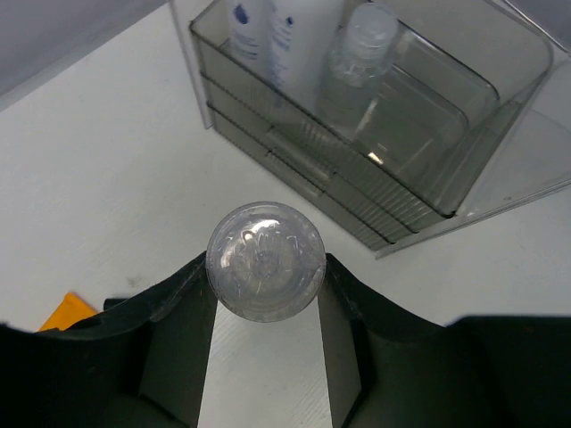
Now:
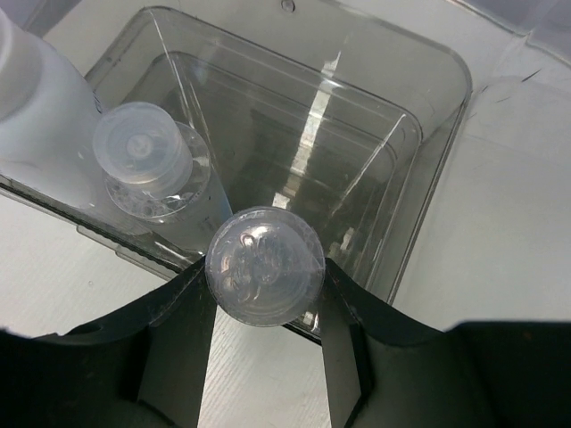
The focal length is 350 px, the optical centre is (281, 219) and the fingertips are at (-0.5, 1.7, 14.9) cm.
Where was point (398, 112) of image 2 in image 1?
[485, 82]
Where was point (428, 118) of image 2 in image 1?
[508, 88]
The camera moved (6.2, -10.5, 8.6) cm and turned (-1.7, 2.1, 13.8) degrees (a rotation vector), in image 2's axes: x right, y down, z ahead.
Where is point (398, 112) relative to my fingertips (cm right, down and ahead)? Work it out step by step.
Same point in image 1: (485, 82)
Lens distortion: small
Without the rotation = (485, 82) rotated by (1.7, -2.1, -13.8) degrees = (432, 29)
Disparity in y = 29 - 112 = -83 px
Pixels from centre = 29 - 219 = -190 px
Depth = (focal length * move down - pixels from centre * move ahead) / disparity = (350 * (-10.5) - (-190) * 8.6) / (-83) = (-3675 - (-1634)) / (-83) = -2041 / (-83) = 24.6 cm
Right of the camera = (x - centre x) * depth / focal length = (398 - 281) * 24.6 / 350 = 8.2 cm
Down from the camera = (y - centre y) * depth / focal length = (112 - 219) * 24.6 / 350 = -7.5 cm
Offset = (right, down, depth) - fingertips = (8.2, -7.5, 24.6) - (-0.5, 1.7, 14.9) = (8.7, -9.2, 9.7) cm
Would the fingertips close on that exact spot? no
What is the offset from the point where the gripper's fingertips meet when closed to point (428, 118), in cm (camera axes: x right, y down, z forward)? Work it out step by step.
Same point in image 1: (508, 88)
Lens distortion: small
Without the rotation = (508, 88) rotated by (1.7, -2.1, -13.8) degrees = (455, 30)
Disparity in y = 30 - 118 = -88 px
Pixels from centre = 30 - 219 = -189 px
Depth = (focal length * move down - pixels from centre * move ahead) / disparity = (350 * (-10.5) - (-189) * 8.6) / (-88) = (-3675 - (-1625.4)) / (-88) = -2049.6 / (-88) = 23.3 cm
Right of the camera = (x - centre x) * depth / focal length = (428 - 281) * 23.3 / 350 = 9.8 cm
Down from the camera = (y - centre y) * depth / focal length = (118 - 219) * 23.3 / 350 = -6.7 cm
Offset = (right, down, depth) - fingertips = (9.8, -6.7, 23.3) - (-0.5, 1.7, 14.9) = (10.3, -8.4, 8.4) cm
Would the fingertips close on that exact spot? no
